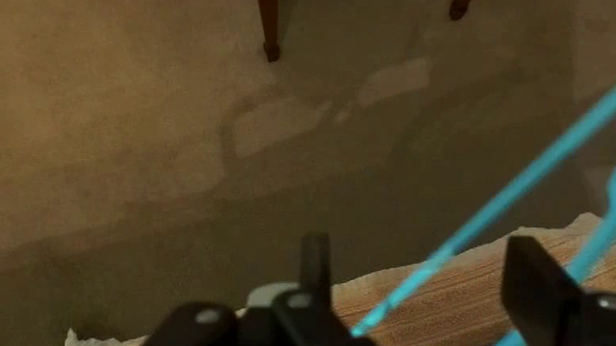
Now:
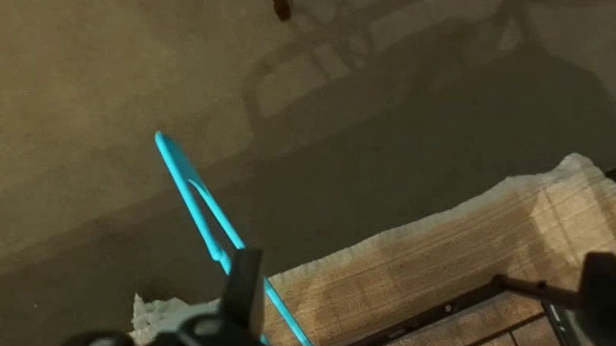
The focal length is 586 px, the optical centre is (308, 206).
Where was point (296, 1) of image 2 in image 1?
[287, 44]
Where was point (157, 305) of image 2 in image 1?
[92, 344]
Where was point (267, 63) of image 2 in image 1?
[249, 101]
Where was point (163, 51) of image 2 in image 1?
[142, 74]
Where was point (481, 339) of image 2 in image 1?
out of view
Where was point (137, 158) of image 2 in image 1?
[96, 181]
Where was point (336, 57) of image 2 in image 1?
[321, 106]
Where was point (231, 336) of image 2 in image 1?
on the gripper
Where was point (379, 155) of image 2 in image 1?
[353, 210]
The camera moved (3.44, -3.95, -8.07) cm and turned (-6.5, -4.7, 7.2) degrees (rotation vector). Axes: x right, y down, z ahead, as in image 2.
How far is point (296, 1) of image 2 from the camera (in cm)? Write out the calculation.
In image 1: (287, 44)
Lens distortion: small
Corrected for the turn = (287, 44) rotated by (6.5, 4.7, -7.2) degrees = (310, -29)
Disparity in y = -29 - 1 = -30 px
Pixels from centre = -29 - 206 = -235 px
Depth = (focal length * move down - pixels from centre * move ahead) / disparity = (586 * (-3.95) - (-235) * (-8.07)) / (-30) = (-2314.7 - 1896.45) / (-30) = -4211.15 / (-30) = 140.4 cm
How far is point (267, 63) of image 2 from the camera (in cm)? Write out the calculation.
In image 1: (249, 101)
Lens distortion: small
Corrected for the turn = (249, 101) rotated by (6.5, 4.7, -7.2) degrees = (279, 37)
Disparity in y = 37 - 63 = -26 px
Pixels from centre = 37 - 206 = -169 px
Depth = (focal length * move down - pixels from centre * move ahead) / disparity = (586 * (-3.95) - (-169) * (-8.07)) / (-26) = (-2314.7 - 1363.83) / (-26) = -3678.53 / (-26) = 141.5 cm
